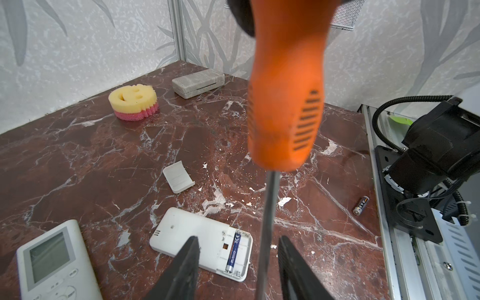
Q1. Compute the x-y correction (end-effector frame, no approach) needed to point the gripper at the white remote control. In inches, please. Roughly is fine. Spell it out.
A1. Left: eight inches, down: four inches

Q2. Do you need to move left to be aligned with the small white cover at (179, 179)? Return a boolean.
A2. True

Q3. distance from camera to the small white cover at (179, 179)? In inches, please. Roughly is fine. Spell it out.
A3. Twelve inches

